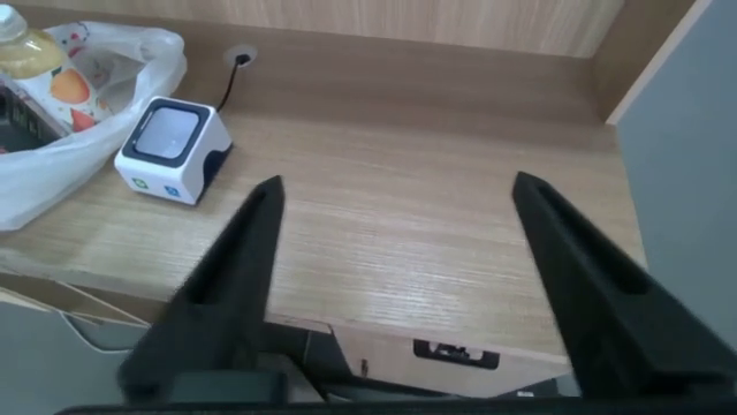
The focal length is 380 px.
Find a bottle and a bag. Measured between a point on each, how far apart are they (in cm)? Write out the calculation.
Bottle: at (37, 63), depth ≈ 42.0 cm
Bag: at (129, 58), depth ≈ 54.7 cm
Offset in the image plane ≈ 6.1 cm
Depth offset = 54.7 − 42.0 = 12.7 cm
Total distance = √(offset in the image plane² + depth offset²) = √(6.1² + 12.7²) = 14.1 cm
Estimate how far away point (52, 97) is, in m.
0.442
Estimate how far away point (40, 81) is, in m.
0.427
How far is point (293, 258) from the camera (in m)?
0.417
